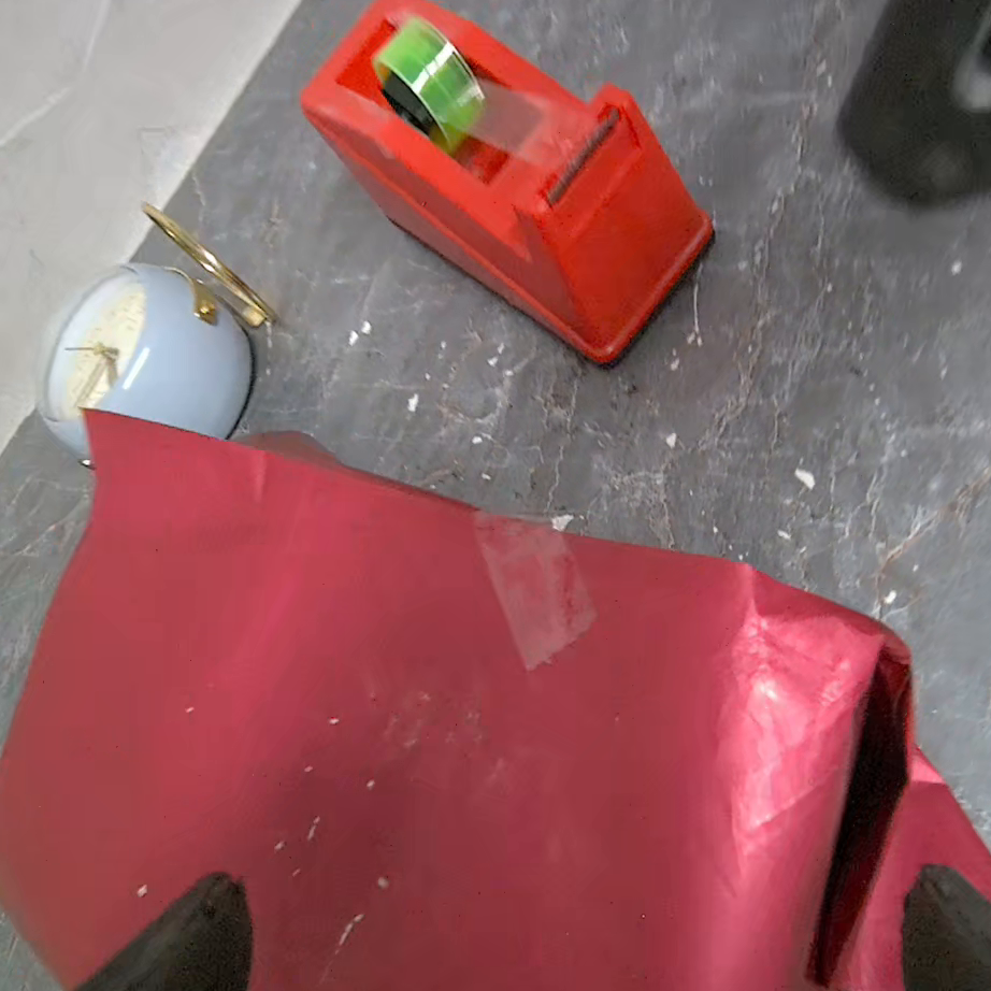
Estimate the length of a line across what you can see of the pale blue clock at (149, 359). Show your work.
Real size ≈ 9.1 cm
Endpoints: (75, 300), (236, 429)
Size in the image = √((236 - 75)² + (429 - 300)²) = 206 px
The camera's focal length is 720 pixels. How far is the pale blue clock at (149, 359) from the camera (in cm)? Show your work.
Distance = focal length · real size / size in the image = 720 · 9.1 / 206 = 31.8 cm
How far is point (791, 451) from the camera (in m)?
0.220
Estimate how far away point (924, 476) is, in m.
0.202
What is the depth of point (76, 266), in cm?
43.9
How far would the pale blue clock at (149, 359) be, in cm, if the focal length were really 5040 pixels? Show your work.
Distance = focal length · real size / size in the image = 5040 · 9.1 / 206 = 222.6 cm
